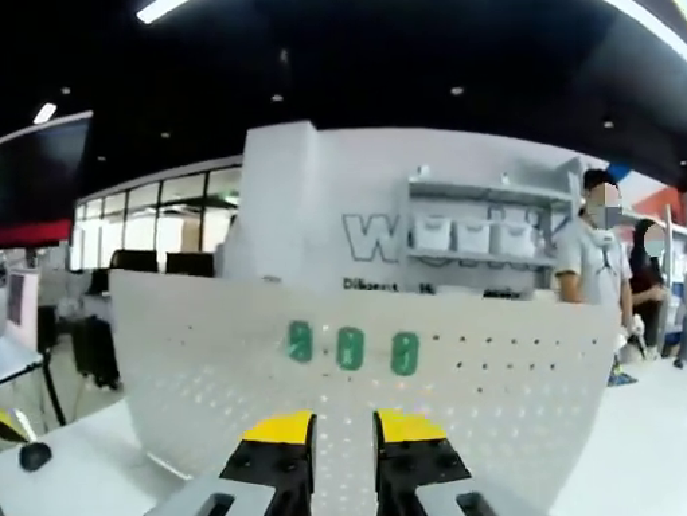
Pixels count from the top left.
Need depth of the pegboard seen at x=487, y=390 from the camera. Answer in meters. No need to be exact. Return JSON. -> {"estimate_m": 0.23}
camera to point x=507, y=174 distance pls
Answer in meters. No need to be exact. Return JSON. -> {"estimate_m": 2.44}
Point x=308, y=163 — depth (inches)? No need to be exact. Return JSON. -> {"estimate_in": 109}
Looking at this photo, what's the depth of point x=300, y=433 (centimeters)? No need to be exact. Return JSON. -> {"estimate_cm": 8}
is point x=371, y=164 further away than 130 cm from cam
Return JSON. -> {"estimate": true}
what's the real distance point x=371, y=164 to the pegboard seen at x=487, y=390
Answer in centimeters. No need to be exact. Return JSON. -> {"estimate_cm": 280}
